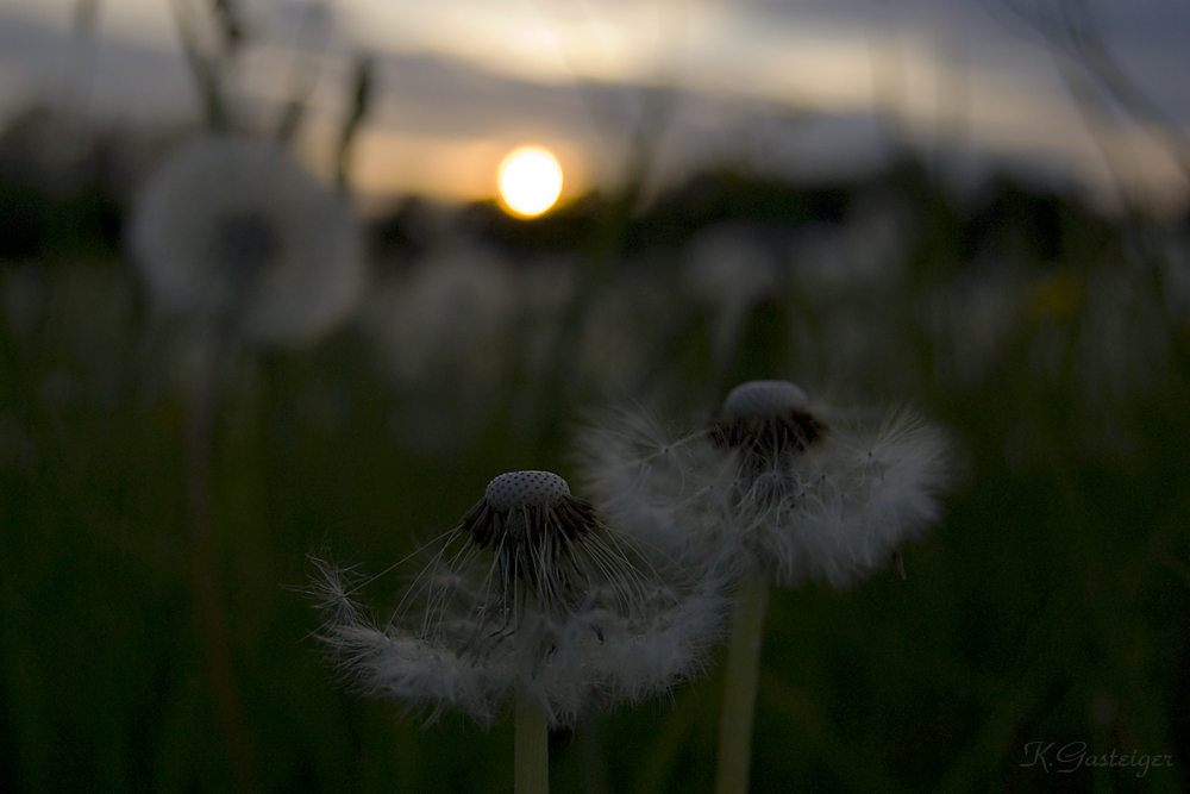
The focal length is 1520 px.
Query: Where along the depth axis is the blurred dandelion at pixel x=248, y=242, counting from the camera? No need to be exact. Tell me briefly.
Result: It's 30 centimetres away.
Query: I'd like the distance from the camera to the dandelion seed at pixel x=524, y=614. No need to be exact. Tell me briefly.
Result: 16 centimetres or so.
Query: Guess how far pixel x=768, y=476 is from the lens. No need to be exact. Tell me briefly.
Result: That's 18 centimetres.
Query: How much distance separates the camera from pixel x=214, y=275? No need to be exact. Tell me briefly.
Result: I'd estimate 30 centimetres.
Query: For my depth test, please say which of pixel x=273, y=219 and pixel x=537, y=621 is the farther object. Tell me briefly.
Result: Pixel x=273, y=219 is farther.
